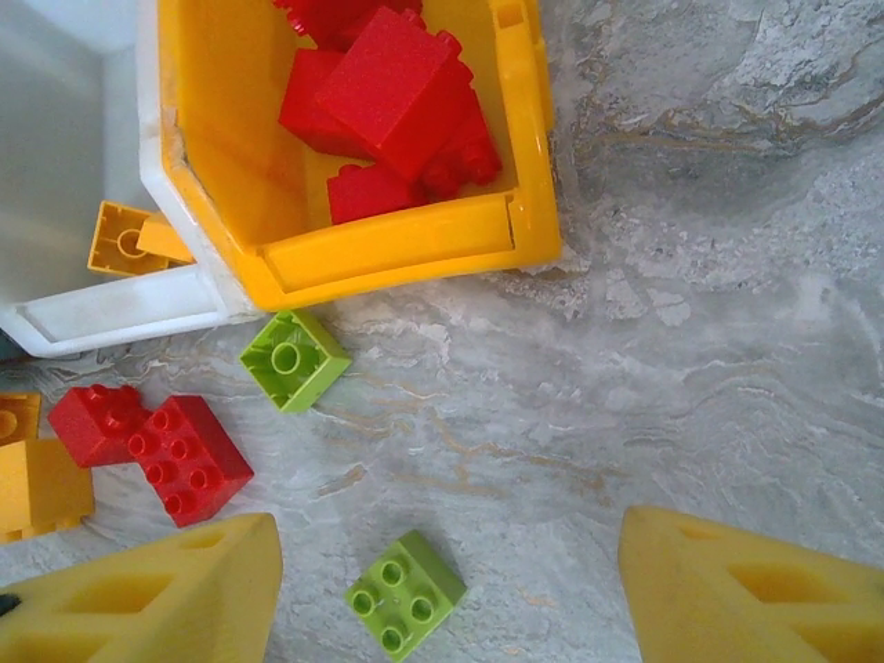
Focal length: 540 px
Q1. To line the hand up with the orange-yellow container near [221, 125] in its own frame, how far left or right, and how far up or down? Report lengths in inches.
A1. Move the gripper 3.2 inches left and 2.3 inches up.

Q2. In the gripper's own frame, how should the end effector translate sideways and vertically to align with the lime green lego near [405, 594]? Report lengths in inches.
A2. The in-plane displacement from the gripper axis to the lime green lego near [405, 594] amounts to 0.6 inches left and 3.9 inches down.

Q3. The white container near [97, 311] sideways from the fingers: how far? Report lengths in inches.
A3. Estimate: 5.8 inches left.

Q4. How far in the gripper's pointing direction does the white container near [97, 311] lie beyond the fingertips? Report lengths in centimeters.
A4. The white container near [97, 311]: 14.0 centimeters.

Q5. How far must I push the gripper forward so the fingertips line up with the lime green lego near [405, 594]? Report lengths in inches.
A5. 2.6 inches ahead.

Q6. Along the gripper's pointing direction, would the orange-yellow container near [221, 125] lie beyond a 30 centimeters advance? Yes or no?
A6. No

